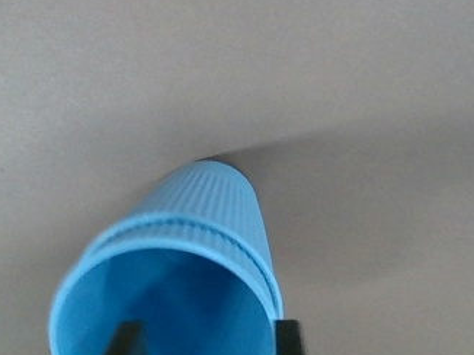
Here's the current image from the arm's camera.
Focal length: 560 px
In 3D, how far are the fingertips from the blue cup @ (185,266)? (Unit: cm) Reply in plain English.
The blue cup @ (185,266) lies roughly 11.8cm from the fingertips.
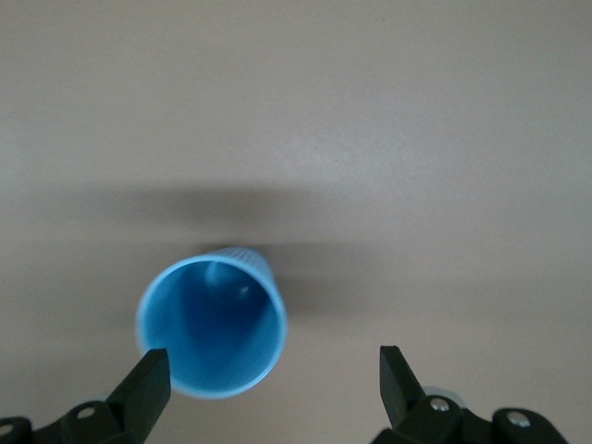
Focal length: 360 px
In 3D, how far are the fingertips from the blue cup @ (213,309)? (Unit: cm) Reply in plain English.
The blue cup @ (213,309) lies roughly 13.9cm from the fingertips.
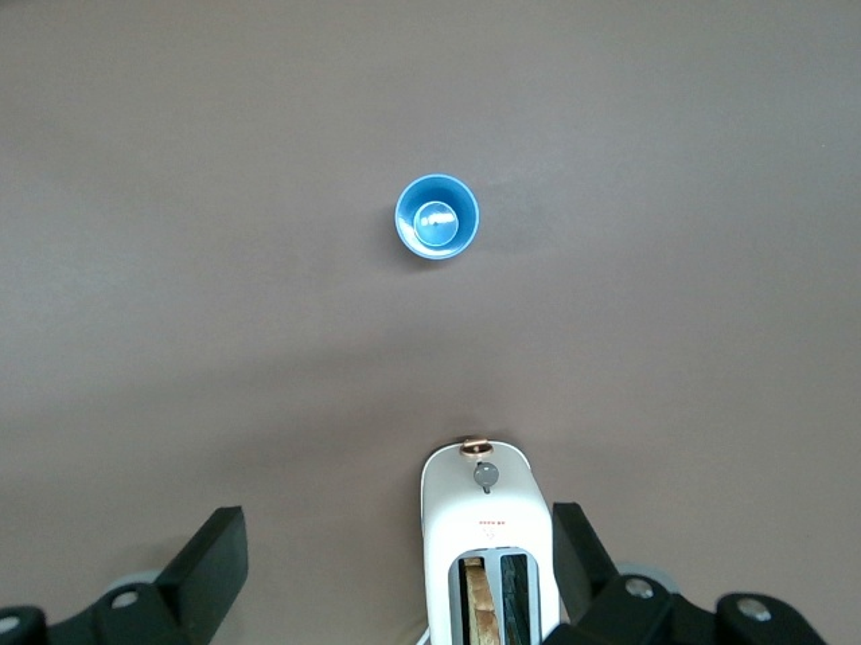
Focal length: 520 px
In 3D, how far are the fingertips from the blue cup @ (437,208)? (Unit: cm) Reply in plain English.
The blue cup @ (437,208) lies roughly 44.5cm from the fingertips.
